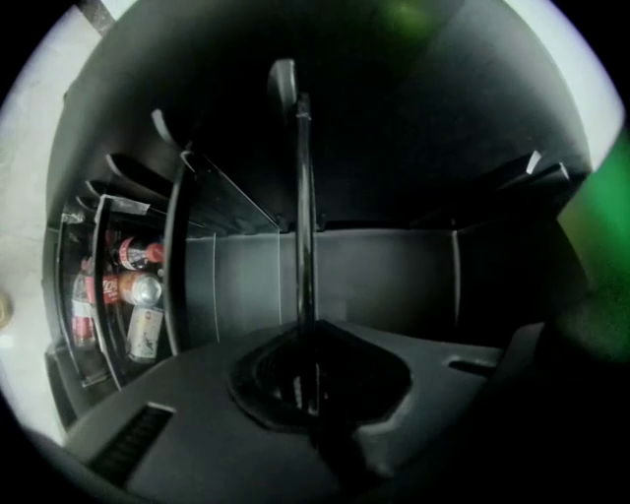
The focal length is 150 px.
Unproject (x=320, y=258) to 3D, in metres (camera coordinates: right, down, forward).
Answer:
(0.010, 0.015, 0.275)

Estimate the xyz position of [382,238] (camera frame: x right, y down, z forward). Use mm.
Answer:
(127, -22, 266)

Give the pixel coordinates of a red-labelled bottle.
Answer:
[132,254]

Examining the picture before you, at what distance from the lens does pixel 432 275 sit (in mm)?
253

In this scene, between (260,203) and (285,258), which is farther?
(285,258)

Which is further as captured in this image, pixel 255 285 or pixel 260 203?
pixel 255 285

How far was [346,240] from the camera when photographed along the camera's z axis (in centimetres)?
27.2

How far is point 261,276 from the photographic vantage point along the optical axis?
0.274 metres

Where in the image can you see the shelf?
(175,261)

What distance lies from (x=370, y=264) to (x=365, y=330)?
0.651 feet

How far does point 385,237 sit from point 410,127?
22.0cm

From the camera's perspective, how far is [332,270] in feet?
0.888

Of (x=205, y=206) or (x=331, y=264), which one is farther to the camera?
(x=331, y=264)

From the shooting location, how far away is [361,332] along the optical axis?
0.252ft

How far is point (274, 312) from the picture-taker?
265 millimetres

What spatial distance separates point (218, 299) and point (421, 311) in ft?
1.381

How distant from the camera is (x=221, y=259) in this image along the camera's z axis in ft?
0.928

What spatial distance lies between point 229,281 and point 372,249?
289mm

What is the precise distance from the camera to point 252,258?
27.9 centimetres
